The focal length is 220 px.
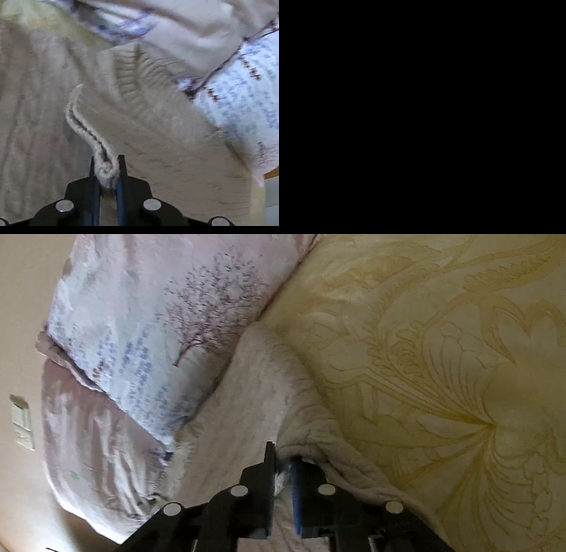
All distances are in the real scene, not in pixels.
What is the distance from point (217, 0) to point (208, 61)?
6.9 centimetres

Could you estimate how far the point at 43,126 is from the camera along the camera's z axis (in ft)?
0.407

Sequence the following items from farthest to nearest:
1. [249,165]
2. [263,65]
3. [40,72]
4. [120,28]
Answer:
[249,165], [263,65], [120,28], [40,72]

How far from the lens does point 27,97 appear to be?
0.120 meters

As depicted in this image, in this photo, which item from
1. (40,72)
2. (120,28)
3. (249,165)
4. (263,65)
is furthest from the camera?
(249,165)

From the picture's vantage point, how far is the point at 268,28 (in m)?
0.256

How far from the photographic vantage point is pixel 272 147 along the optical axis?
0.370 metres

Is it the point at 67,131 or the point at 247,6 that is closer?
the point at 67,131

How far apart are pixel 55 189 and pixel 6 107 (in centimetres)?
5.6

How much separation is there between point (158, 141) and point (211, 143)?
124 millimetres

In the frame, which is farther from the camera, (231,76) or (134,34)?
(231,76)

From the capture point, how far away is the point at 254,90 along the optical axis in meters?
0.279

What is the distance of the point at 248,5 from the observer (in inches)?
8.03

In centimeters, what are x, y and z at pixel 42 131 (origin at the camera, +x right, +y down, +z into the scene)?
(-5.7, 1.1, 12.3)

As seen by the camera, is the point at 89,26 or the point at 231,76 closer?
the point at 89,26

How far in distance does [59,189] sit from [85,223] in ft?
0.188

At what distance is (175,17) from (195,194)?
0.625ft

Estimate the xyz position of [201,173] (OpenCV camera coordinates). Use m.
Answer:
(0.079, 0.075, 0.265)

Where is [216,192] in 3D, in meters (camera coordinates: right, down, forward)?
(0.111, 0.111, 0.286)

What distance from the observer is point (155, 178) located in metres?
0.195

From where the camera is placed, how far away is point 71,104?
0.141 m

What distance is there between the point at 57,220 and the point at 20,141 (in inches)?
2.40

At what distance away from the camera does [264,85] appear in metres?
0.278
